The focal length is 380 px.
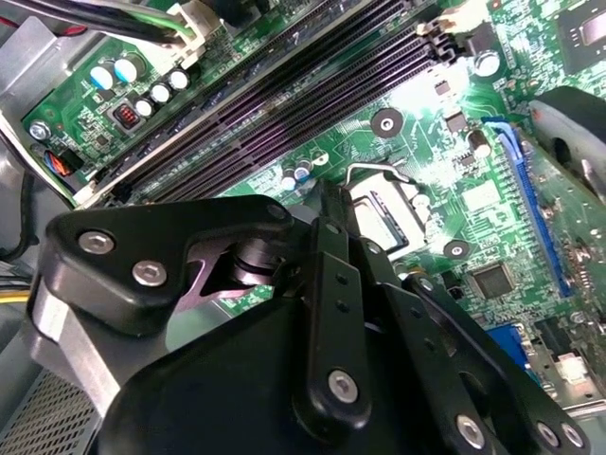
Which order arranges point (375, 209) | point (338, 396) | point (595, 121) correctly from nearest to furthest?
point (338, 396), point (595, 121), point (375, 209)

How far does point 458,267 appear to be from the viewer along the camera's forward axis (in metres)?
0.19

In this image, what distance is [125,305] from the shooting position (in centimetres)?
6.9

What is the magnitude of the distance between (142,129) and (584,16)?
0.531ft

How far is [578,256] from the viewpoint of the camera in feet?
0.38

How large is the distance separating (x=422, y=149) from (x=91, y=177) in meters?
0.13

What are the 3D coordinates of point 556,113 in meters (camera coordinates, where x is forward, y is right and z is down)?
(0.101, 0.069, -0.031)

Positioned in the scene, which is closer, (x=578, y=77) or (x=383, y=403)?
(x=383, y=403)

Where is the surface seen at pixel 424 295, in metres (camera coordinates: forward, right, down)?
(0.114, 0.037, 0.021)

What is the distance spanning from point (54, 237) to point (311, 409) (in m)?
0.06

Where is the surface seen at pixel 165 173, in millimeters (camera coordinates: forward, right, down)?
(159, -58, -22)

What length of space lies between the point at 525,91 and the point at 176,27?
120mm

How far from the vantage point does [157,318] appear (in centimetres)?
7.2

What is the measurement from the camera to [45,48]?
13.9cm

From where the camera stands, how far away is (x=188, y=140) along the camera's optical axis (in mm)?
147

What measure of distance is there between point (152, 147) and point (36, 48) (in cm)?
6.5

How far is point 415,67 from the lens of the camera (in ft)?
0.41

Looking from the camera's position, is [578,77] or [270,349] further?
[578,77]

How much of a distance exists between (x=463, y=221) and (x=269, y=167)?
0.09 meters

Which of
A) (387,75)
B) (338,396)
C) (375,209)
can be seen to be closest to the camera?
(338,396)

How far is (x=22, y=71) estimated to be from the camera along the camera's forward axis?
14.5cm

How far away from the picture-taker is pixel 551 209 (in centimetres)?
13.2
